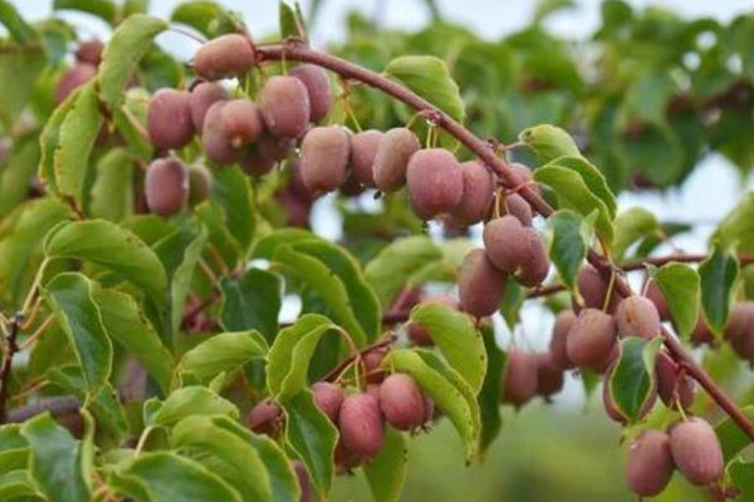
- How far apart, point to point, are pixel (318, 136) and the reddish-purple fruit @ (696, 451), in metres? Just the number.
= 0.2
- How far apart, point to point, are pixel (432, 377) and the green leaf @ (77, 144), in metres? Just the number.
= 0.2
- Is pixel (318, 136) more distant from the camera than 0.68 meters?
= Yes.
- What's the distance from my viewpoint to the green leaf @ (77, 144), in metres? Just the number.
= 1.3
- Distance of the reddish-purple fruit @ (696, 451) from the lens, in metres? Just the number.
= 1.2
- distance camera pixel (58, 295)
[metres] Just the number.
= 1.2
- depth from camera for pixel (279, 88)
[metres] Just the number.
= 1.2
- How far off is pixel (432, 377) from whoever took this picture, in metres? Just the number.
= 1.2
